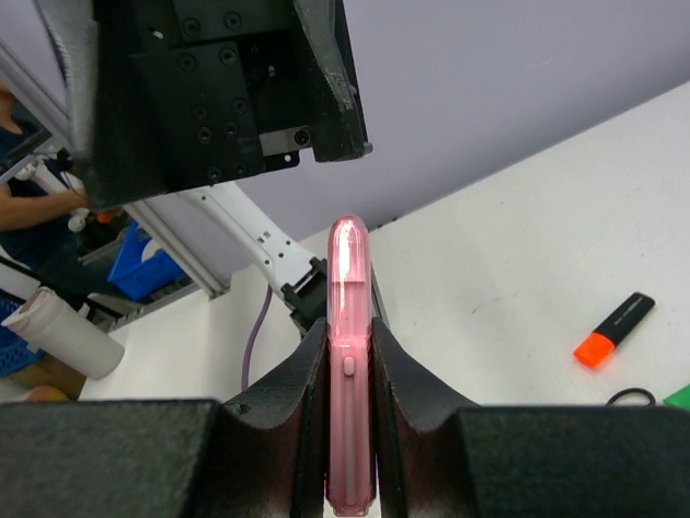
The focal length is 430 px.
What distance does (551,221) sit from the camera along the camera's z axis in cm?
60.5

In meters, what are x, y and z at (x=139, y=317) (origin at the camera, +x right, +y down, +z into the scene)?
(-0.439, 0.124, 0.923)

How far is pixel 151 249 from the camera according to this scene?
3.538 ft

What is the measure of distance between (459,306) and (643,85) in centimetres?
53.4

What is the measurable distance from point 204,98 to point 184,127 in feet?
0.043

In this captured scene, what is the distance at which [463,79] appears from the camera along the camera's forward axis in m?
0.684

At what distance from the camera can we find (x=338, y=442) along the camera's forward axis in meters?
0.110

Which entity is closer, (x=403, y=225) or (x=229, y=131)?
(x=229, y=131)

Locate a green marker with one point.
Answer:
[685, 393]

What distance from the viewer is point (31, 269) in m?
1.451

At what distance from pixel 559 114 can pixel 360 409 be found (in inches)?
30.88

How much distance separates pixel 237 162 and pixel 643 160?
65.3 centimetres

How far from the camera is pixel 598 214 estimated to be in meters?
0.576

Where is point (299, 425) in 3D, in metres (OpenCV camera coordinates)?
(-0.007, 0.024, 0.063)

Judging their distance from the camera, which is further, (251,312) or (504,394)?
(251,312)

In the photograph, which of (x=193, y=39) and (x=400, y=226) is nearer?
(x=193, y=39)

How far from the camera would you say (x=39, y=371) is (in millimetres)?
2115

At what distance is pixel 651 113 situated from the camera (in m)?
0.669
